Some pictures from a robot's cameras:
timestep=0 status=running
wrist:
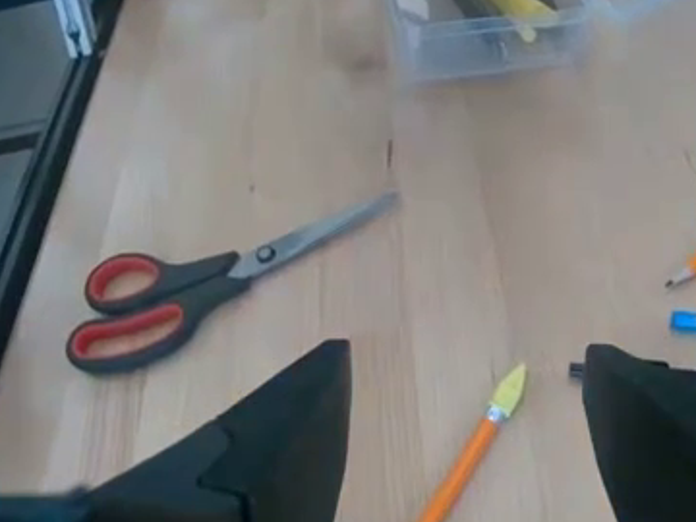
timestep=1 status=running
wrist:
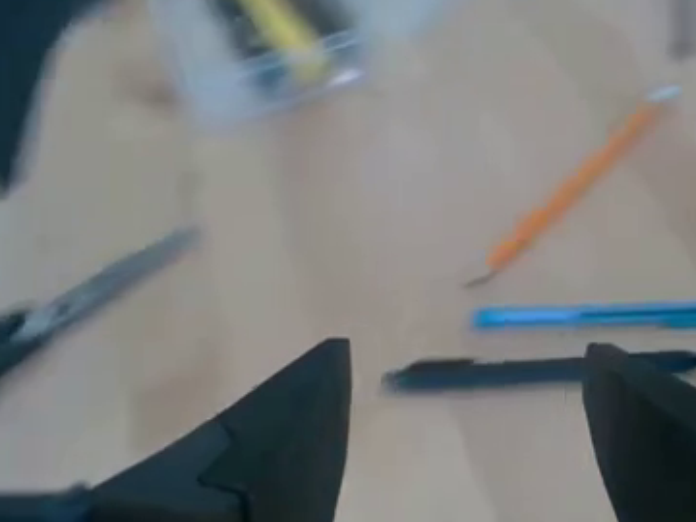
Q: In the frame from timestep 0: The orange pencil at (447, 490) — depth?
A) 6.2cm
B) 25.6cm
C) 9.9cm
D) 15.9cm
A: B
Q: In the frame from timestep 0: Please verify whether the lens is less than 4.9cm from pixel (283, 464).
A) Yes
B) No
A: B
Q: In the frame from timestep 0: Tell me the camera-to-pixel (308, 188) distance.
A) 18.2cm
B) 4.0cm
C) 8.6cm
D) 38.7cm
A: D
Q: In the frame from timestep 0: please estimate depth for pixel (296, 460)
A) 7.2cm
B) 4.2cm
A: A
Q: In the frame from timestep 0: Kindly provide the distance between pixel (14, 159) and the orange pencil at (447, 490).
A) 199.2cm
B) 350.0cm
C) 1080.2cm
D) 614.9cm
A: A
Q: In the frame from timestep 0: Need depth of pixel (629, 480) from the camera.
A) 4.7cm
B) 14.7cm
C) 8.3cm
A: C
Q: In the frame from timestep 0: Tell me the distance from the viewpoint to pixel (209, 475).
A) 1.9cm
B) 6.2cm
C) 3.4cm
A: B
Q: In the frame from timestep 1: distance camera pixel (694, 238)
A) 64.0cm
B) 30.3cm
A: B
